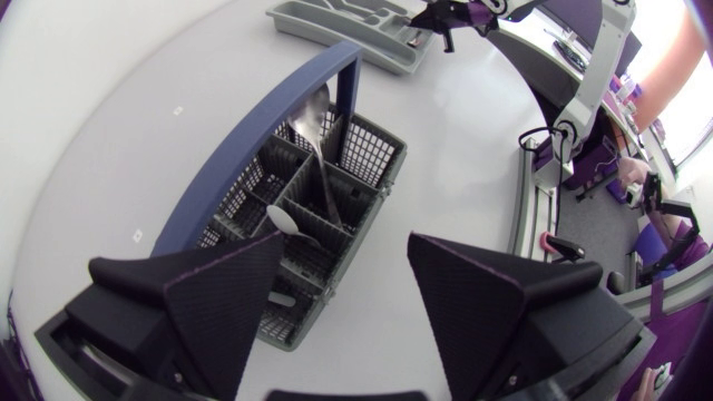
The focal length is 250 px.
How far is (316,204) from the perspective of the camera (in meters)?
0.297

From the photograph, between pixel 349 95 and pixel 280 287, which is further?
pixel 280 287

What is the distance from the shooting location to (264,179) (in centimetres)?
30.6

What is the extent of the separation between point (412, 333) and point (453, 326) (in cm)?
25.8

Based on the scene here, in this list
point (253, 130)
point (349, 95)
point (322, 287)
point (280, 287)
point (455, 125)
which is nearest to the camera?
point (253, 130)

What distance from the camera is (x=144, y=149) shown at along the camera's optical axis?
0.333 metres

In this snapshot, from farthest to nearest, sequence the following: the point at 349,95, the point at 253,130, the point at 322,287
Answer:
1. the point at 349,95
2. the point at 322,287
3. the point at 253,130

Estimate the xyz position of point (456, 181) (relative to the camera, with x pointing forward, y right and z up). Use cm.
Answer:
(37.9, 17.7, 0.1)

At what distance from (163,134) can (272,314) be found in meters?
0.346

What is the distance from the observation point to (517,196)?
37.9 cm

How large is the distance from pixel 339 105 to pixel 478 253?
21.2 centimetres

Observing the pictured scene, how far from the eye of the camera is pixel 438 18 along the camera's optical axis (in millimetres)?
413

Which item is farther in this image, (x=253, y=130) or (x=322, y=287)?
(x=322, y=287)

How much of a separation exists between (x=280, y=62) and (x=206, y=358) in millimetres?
506

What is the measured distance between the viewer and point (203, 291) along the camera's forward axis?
0.166 feet

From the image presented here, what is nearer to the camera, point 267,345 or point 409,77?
point 267,345

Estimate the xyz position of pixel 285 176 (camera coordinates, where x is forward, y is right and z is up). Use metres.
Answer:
(0.290, -0.071, 0.006)

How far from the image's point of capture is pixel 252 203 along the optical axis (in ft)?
0.947

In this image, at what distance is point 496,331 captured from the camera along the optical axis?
0.044 m

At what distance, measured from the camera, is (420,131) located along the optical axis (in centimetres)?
41.4

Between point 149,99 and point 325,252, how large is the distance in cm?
46.2

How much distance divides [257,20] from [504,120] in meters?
0.646

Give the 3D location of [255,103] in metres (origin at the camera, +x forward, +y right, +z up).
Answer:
(0.399, -0.155, 0.135)
